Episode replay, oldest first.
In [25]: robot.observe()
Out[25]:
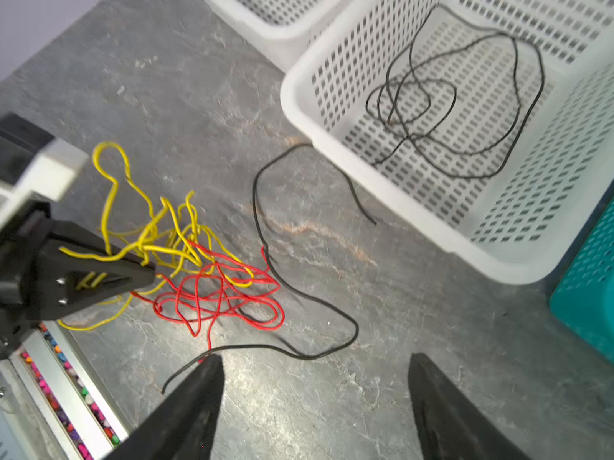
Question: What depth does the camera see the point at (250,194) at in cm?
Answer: 33.2 centimeters

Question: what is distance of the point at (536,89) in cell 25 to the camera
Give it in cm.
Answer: 31.8 centimeters

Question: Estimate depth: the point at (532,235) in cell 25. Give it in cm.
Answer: 20.5 centimeters

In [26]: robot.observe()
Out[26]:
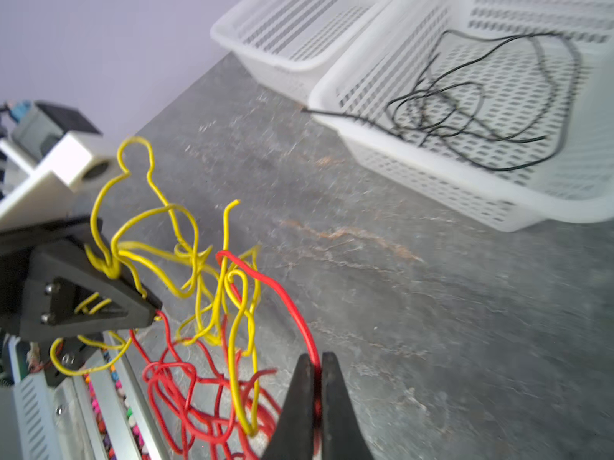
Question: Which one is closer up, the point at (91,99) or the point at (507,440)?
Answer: The point at (507,440)

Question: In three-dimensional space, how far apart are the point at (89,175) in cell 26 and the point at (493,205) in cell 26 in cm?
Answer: 30.5 centimeters

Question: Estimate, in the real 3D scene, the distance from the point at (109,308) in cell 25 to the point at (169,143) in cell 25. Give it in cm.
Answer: 20.7 centimeters

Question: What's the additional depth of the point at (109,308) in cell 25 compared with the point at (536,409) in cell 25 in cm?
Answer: 6.2 centimeters

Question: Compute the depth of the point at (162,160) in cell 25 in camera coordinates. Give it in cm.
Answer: 35.5 centimeters

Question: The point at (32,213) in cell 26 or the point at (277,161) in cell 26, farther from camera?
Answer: The point at (277,161) in cell 26

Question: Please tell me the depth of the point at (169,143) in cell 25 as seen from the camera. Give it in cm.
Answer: 35.9 centimeters

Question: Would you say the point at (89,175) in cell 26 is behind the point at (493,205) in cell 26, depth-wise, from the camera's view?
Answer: No

